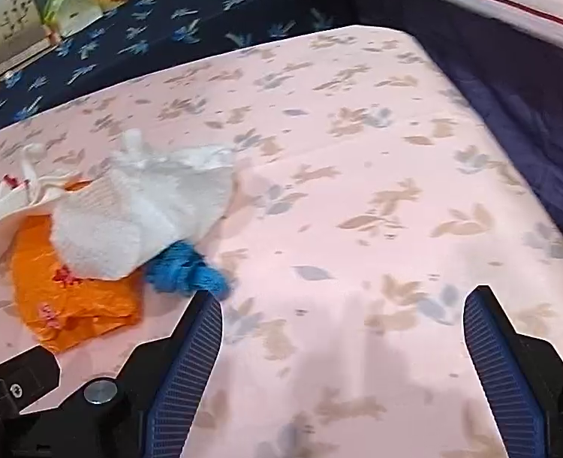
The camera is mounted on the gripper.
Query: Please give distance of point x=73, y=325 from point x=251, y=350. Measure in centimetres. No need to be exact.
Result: 10 centimetres
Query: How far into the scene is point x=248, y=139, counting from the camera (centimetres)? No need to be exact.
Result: 34 centimetres
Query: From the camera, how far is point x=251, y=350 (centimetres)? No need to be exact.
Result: 22 centimetres
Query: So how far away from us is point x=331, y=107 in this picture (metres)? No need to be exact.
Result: 0.34 metres
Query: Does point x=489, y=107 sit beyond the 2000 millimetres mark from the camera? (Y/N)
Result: N
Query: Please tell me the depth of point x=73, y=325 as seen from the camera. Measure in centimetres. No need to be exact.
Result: 23 centimetres
